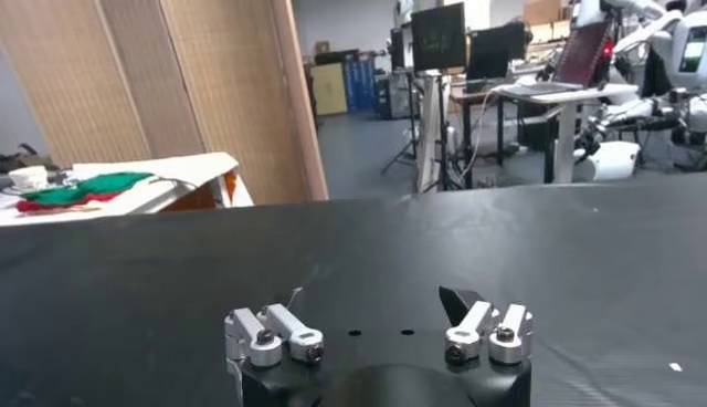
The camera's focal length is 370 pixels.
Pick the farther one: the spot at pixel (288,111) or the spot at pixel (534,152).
spot at pixel (534,152)
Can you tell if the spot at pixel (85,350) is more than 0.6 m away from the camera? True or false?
false
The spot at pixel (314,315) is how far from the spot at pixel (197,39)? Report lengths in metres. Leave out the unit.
1.79
